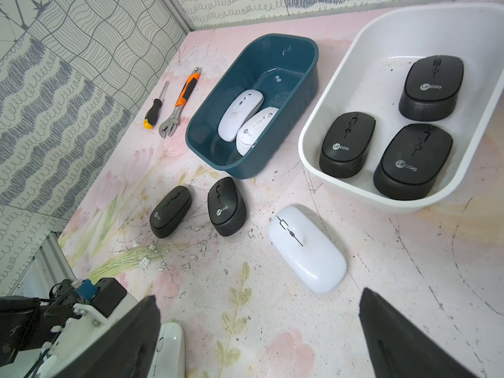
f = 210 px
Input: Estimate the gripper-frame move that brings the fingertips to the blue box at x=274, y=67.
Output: 3.0 centimetres to the right / 9.5 centimetres up / 42.3 centimetres forward
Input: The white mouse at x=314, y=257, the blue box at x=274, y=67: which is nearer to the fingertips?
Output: the white mouse
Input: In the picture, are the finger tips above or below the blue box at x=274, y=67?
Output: below
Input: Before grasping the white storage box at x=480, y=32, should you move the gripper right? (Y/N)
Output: Y
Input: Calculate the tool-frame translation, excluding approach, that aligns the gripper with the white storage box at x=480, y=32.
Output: 25.4 centimetres to the right / 12.6 centimetres up
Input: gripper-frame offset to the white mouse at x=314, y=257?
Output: 6.6 centimetres to the right / 9.6 centimetres down / 12.6 centimetres forward
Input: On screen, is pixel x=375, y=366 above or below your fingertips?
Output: below
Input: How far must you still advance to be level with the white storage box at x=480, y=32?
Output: about 23.0 centimetres
